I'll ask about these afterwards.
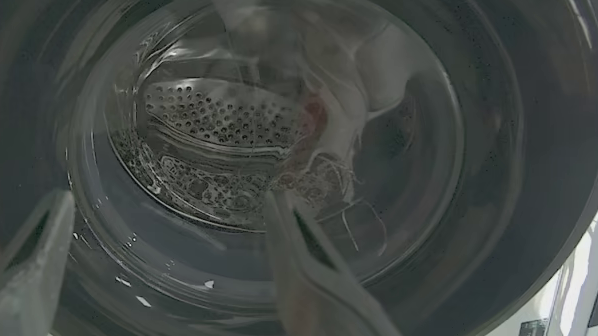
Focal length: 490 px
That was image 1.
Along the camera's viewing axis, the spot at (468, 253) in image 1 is 432mm out.
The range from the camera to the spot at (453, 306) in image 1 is 454mm.
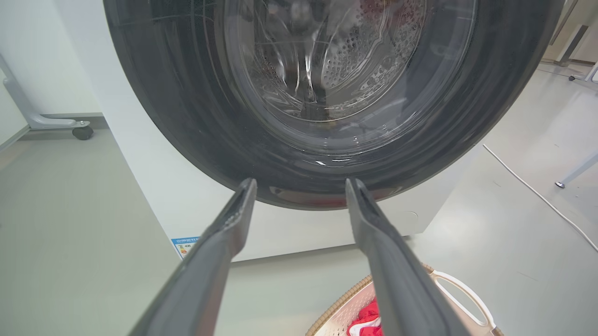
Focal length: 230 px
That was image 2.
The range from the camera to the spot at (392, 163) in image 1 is 425mm.
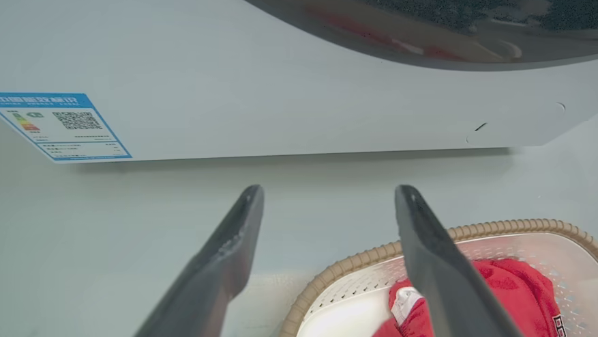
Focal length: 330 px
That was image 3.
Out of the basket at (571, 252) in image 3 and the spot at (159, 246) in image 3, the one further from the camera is the spot at (159, 246) in image 3.
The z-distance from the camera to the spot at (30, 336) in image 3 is 286mm.
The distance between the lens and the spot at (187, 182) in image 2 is 366mm.
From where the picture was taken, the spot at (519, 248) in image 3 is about 274mm away.
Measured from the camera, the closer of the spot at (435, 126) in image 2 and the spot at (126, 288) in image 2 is the spot at (435, 126) in image 2.
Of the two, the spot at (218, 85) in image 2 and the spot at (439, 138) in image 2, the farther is the spot at (439, 138) in image 2.
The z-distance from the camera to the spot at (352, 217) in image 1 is 456mm.
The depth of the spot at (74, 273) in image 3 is 316mm.
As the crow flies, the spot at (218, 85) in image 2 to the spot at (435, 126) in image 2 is 317mm.
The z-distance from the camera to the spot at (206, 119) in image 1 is 406mm.
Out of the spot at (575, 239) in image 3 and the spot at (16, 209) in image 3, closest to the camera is the spot at (575, 239) in image 3.
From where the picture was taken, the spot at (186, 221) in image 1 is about 461mm away.
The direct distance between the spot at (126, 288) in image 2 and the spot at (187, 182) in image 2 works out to 308mm.
